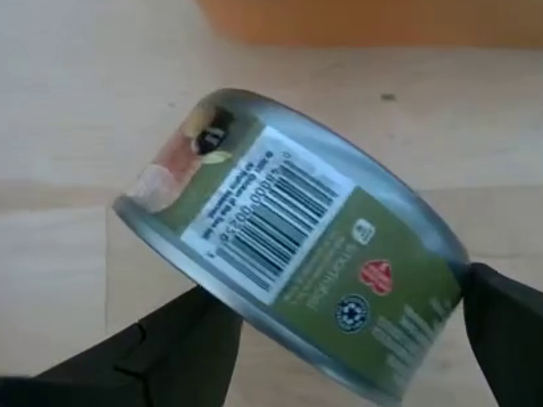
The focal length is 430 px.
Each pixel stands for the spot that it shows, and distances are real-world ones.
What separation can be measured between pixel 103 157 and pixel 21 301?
2.40 inches

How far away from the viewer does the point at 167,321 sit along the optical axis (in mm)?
77

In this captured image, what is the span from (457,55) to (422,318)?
4.95 inches

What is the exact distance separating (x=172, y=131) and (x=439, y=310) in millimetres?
123

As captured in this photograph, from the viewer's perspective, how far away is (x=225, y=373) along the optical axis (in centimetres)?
9.2

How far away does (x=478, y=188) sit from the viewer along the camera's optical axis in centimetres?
16.0

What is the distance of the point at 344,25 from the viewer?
0.156 m

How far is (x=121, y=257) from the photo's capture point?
166mm

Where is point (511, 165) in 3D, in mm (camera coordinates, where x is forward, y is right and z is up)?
(159, 93, 15)

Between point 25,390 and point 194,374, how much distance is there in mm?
39

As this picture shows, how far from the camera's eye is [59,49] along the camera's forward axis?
0.176 metres

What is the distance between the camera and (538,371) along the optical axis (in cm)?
7.0

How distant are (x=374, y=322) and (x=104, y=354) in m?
0.045

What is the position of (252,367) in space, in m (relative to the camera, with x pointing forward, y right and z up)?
(0.159, -0.007, -0.060)

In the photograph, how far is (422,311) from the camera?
8.0 centimetres

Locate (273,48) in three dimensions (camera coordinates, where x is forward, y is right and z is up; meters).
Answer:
(0.171, 0.001, 0.061)

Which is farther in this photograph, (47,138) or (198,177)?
(47,138)

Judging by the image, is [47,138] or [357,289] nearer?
[357,289]

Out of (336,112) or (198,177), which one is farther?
(336,112)

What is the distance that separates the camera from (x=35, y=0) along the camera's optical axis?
0.179 m

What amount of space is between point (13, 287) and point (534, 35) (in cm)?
21.9
